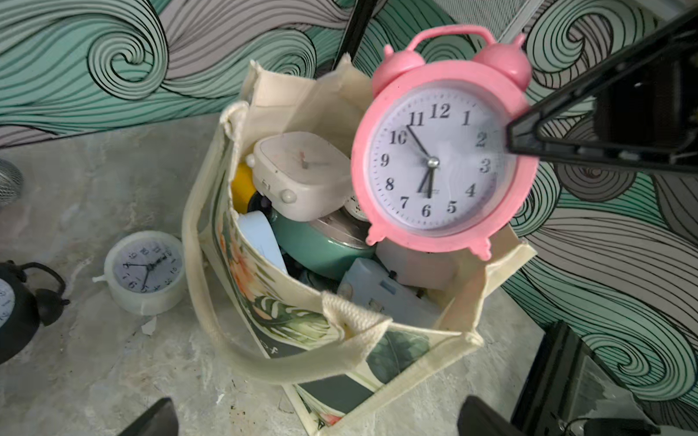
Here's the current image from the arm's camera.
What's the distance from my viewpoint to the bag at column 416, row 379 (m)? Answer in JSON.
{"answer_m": 0.195}
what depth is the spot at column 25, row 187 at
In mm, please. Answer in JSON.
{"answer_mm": 332}
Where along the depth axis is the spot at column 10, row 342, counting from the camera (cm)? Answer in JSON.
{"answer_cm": 23.5}
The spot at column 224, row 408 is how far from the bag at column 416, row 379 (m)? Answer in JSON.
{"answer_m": 0.227}
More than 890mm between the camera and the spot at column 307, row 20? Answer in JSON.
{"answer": false}
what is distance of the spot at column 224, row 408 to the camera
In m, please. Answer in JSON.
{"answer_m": 0.294}
